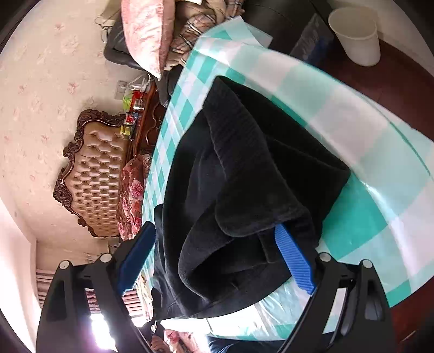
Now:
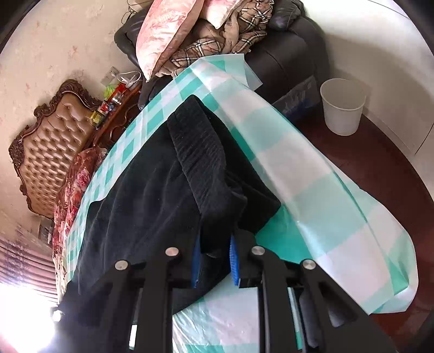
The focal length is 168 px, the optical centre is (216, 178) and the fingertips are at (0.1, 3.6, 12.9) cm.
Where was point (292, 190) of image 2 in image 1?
[355, 154]
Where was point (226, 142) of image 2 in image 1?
[273, 113]
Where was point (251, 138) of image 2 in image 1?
[296, 104]
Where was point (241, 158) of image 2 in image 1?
[296, 127]
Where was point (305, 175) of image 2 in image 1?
[365, 134]
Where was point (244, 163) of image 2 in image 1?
[300, 132]
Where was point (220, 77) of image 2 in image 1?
[232, 47]
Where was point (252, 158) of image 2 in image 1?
[305, 125]
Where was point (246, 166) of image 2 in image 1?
[303, 135]
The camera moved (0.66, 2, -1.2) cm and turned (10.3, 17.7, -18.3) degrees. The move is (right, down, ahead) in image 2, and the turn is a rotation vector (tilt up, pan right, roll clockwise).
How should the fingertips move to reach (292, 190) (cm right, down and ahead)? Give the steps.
In image 1: (355, 154)
Lens distortion: too large to triangulate
Estimated depth ≈ 13.7 cm
Right of the camera ≈ 6.7 cm
Down from the camera ≈ 1.1 cm
Offset = (right, down, depth) - fingertips = (6.7, 1.1, 13.7) - (0.1, 3.6, 12.9) = (6.6, -2.5, 0.8) cm
Is that point where the fingertips would close? no
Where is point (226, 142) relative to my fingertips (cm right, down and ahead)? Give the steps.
In image 1: (273, 113)
Lens distortion: too large to triangulate
Estimated depth ≈ 15.8 cm
Right of the camera = (x - centre x) × depth / focal length = (226 - 216) × 15.8 / 168 = 0.9 cm
Down from the camera = (y - centre y) × depth / focal length = (142 - 178) × 15.8 / 168 = -3.4 cm
Offset = (right, down, depth) - fingertips = (0.9, -3.4, 15.8) - (0.1, 3.6, 12.9) = (0.8, -7.0, 2.9) cm
Is that point where the fingertips would close? no
